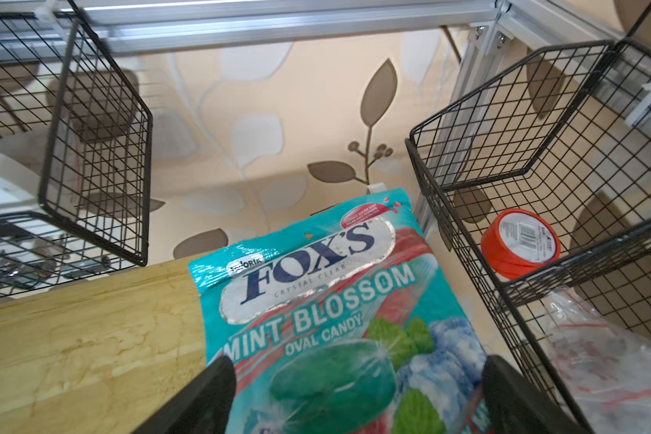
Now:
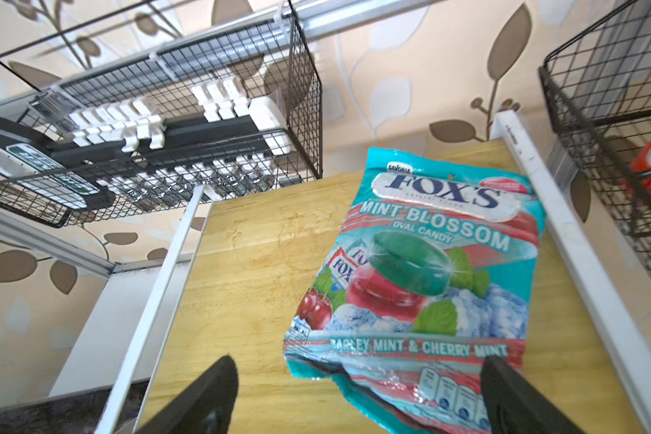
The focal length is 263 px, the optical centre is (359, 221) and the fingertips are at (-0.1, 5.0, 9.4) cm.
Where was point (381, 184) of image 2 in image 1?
[234, 304]
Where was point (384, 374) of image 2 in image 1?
out of view
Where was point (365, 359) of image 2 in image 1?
out of view
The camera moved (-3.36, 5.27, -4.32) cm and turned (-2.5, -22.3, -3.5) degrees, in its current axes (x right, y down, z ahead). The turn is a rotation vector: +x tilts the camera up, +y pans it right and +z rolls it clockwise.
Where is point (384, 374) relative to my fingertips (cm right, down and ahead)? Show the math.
Match in image 1: out of view, so can't triangulate
Estimated depth ≈ 12.8 cm
Right of the camera ≈ 1.2 cm
Down from the camera ≈ 7.0 cm
From the fingertips = (right, down, depth) − fingertips = (1.2, 7.0, 12.8) − (-0.1, 5.0, 9.4) = (1.3, 2.0, 3.4) cm
Is that point where the fingertips would close? no
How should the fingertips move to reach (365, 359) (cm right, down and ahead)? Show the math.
Match in image 1: out of view, so can't triangulate
Estimated depth ≈ 13.3 cm
Right of the camera ≈ 0.3 cm
Down from the camera ≈ 6.6 cm
From the fingertips = (right, down, depth) − fingertips = (0.3, 6.6, 13.3) − (-0.1, 5.0, 9.4) = (0.4, 1.6, 3.9) cm
Is that point where the fingertips would close? no
